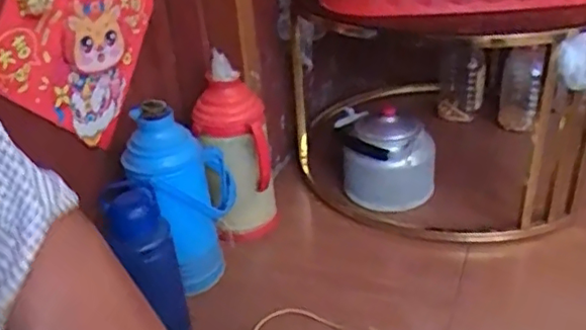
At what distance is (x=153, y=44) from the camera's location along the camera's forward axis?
121.2cm

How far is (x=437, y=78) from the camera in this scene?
1.75 m

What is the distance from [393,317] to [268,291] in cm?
26.5

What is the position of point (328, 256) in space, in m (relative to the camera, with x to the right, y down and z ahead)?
(0.079, 0.202, 1.357)

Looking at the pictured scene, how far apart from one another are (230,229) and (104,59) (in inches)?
17.29

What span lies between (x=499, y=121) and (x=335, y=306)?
2.590 ft

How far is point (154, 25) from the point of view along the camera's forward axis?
1.20 meters

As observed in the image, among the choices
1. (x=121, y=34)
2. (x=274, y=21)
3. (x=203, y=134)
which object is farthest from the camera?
(x=274, y=21)

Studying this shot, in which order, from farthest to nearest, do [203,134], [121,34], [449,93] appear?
[449,93], [203,134], [121,34]

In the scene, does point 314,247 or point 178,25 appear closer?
point 178,25

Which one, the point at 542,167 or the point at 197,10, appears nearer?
the point at 197,10

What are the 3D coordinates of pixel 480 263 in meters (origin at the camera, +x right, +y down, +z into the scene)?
(0.370, 0.194, 1.211)

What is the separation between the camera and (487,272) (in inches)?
47.22

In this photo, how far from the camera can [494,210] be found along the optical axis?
144.4cm

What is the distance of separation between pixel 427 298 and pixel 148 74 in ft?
2.35

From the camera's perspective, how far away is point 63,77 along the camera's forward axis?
1008 millimetres

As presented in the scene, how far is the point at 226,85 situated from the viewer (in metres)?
1.17

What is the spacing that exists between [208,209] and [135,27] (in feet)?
1.20

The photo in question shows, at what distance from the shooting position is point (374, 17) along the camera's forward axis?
1127mm

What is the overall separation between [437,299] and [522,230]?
0.762 feet

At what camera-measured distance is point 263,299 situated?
120.7cm

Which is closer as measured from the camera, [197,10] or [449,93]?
[197,10]

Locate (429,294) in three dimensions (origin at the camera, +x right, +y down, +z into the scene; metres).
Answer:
(0.274, 0.258, 1.228)
